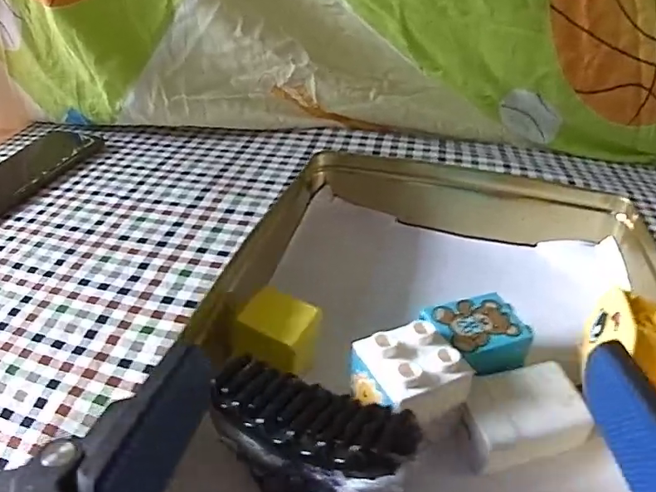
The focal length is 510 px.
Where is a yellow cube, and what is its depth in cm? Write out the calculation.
Location: (276, 328)
Edges: (235, 315), (315, 341)
Span in pixels = sqrt((315 - 235)^2 + (341 - 315)^2) = 84 px
Real span ≈ 3.3 cm
Distance from the camera = focal length * real span / span in pixels = 510 * 3.3 / 84 = 20.0 cm
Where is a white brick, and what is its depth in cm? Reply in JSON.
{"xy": [410, 371], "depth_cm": 16.1}
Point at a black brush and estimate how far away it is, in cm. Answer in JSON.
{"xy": [318, 416], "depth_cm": 13.8}
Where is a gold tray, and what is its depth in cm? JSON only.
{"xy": [476, 183], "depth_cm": 30.2}
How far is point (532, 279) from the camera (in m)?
0.284
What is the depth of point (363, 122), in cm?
45.2
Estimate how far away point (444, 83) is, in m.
0.424
